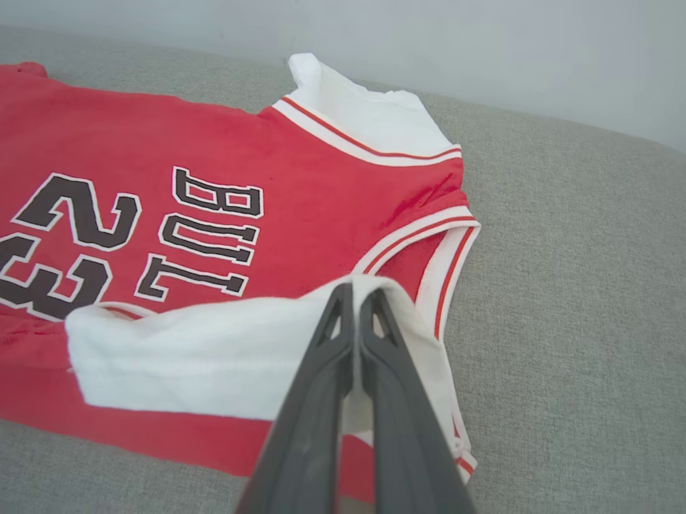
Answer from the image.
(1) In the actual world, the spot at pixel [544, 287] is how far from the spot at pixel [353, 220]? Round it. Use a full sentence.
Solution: The spot at pixel [353, 220] lies at a distance from the spot at pixel [544, 287] of about 5 in.
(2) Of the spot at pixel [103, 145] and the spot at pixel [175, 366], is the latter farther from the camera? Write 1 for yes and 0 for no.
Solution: 0
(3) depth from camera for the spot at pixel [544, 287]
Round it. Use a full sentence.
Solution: The depth of the spot at pixel [544, 287] is 9 in.
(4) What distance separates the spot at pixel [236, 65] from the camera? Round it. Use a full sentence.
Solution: Looking through the camera, the spot at pixel [236, 65] is about 13 in away.
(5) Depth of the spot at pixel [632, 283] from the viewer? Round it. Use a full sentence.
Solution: The distance from the camera to the spot at pixel [632, 283] is 9 in.
